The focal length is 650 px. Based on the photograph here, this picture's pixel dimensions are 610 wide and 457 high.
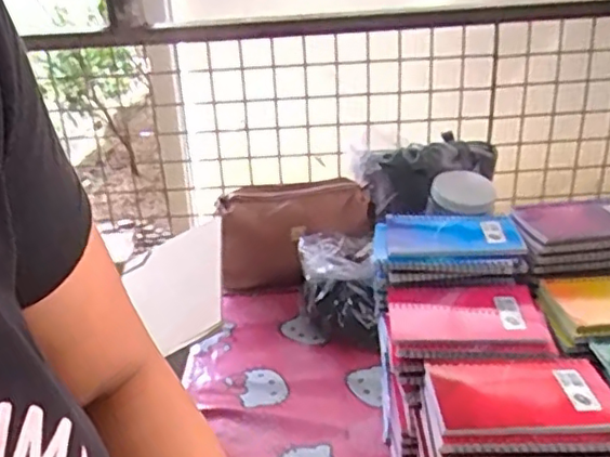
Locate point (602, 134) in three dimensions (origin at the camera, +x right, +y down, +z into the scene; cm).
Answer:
(52.9, -16.6, 117.1)

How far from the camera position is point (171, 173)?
1.149m

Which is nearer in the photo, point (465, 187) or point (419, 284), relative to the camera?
point (419, 284)

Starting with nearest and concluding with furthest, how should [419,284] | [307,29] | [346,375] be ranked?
1. [419,284]
2. [346,375]
3. [307,29]

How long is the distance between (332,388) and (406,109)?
0.537 metres

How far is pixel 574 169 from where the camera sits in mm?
1189

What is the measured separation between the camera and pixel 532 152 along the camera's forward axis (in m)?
1.183

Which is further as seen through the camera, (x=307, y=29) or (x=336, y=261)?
(x=307, y=29)

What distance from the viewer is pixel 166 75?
1.095 meters

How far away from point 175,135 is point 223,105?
9.8cm

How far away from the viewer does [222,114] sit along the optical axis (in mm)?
1142

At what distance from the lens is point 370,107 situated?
1.141 metres

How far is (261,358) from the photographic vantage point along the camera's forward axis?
89.9 cm

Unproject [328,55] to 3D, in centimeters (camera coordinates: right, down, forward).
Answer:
(3.9, -29.2, 110.6)

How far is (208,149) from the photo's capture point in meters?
1.157

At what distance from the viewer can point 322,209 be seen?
3.309ft

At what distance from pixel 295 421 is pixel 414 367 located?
0.275 m

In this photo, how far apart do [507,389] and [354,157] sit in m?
0.660

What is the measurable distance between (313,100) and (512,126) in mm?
355

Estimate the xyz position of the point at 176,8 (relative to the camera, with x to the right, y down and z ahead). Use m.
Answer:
(-0.446, -0.766, 2.266)

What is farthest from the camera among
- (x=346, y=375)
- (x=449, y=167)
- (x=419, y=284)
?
(x=449, y=167)

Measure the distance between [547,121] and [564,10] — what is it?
0.186 m
